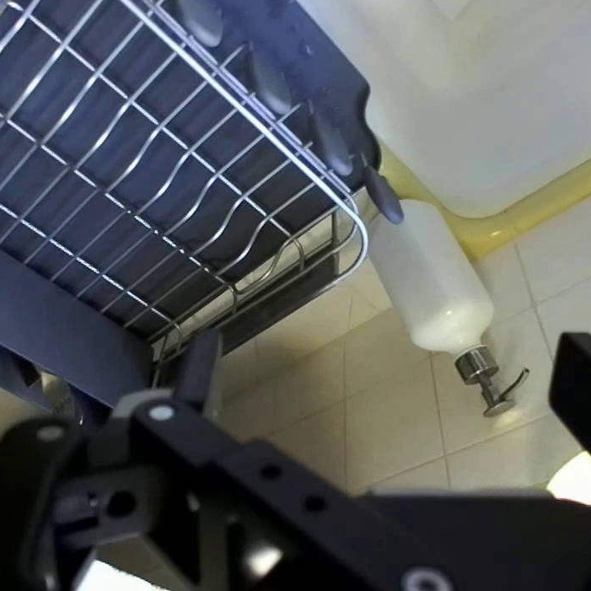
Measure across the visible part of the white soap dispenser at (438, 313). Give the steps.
Actual size ≈ 7.3 cm
Opposite edges: (408, 330), (485, 289)
Size in pixels = √((485 - 408)² + (330 - 289)²) = 87 px
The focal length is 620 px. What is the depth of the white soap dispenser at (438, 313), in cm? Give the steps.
Depth = focal length × actual size / size in pixels = 620 × 7.3 / 87 = 52.0 cm
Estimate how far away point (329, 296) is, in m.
0.678
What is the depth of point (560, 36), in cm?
51.4
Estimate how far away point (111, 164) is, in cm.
52.4
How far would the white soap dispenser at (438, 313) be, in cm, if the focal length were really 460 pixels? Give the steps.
Depth = focal length × actual size / size in pixels = 460 × 7.3 / 87 = 38.6 cm
